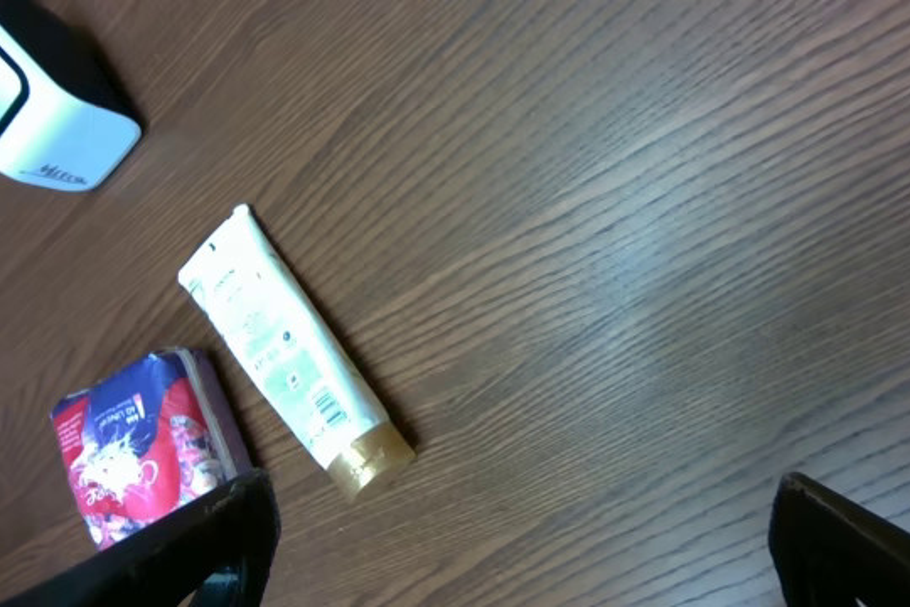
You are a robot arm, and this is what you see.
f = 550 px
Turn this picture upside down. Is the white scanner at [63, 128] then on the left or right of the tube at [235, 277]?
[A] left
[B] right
[B] right
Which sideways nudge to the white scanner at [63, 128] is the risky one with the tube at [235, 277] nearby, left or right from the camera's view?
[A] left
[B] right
[B] right
